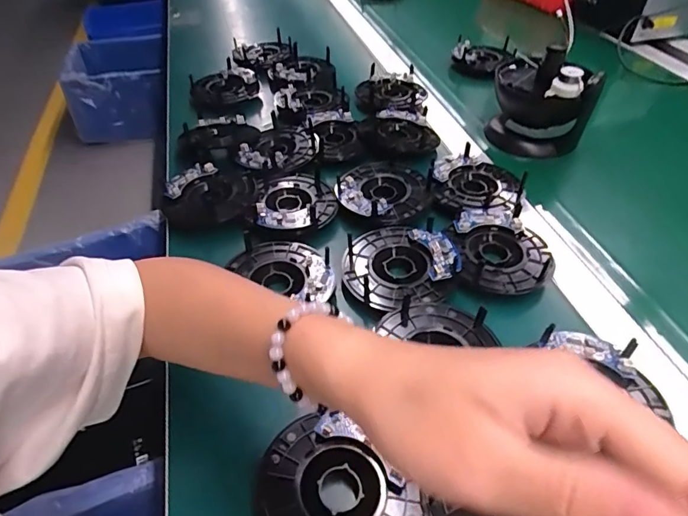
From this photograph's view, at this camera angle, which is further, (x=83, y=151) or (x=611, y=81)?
(x=83, y=151)

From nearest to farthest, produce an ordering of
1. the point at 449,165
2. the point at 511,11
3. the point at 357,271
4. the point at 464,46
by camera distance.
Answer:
the point at 357,271
the point at 449,165
the point at 464,46
the point at 511,11

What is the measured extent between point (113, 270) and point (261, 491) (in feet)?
0.542

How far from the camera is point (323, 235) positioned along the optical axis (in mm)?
475

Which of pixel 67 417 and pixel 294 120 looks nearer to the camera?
pixel 67 417

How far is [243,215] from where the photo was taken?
47.5cm

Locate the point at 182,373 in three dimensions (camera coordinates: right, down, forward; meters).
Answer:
(-0.111, 0.079, 0.314)

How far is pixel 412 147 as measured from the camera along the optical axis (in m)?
0.577

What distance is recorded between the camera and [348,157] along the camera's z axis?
21.94 inches

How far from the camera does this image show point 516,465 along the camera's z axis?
128 mm

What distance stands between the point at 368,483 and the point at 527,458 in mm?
194

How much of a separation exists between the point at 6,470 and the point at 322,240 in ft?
1.017

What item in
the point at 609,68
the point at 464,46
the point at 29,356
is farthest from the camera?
the point at 609,68

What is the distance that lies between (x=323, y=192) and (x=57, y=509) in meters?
0.408

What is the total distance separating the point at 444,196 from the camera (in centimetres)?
50.5

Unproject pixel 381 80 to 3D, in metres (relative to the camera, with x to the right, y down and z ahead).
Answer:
(0.053, -0.260, 0.689)

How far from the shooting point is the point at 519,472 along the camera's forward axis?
0.127 m

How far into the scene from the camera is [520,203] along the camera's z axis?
1.614ft

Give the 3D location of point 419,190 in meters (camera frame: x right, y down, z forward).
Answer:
(0.079, -0.073, 0.508)

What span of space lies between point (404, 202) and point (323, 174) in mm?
100

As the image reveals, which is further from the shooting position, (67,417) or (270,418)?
(270,418)

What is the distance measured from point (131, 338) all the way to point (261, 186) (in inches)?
11.09

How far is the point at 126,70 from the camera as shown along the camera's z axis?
1.962m
